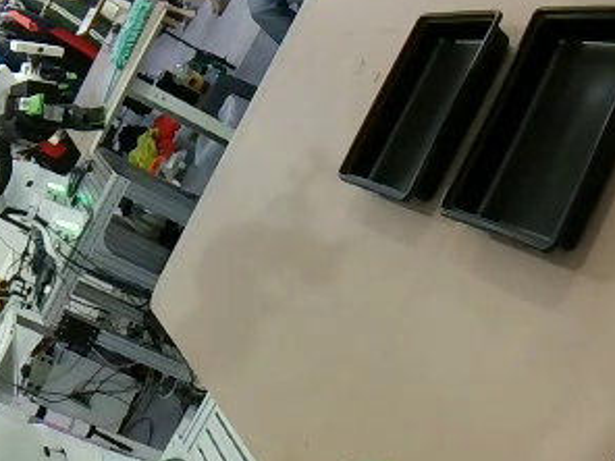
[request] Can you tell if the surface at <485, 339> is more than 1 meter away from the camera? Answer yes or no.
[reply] no
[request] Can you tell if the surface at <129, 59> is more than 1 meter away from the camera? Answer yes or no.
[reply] yes
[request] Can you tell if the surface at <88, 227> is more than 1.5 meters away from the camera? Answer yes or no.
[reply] yes
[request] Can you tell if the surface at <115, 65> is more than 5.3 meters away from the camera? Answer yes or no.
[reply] no
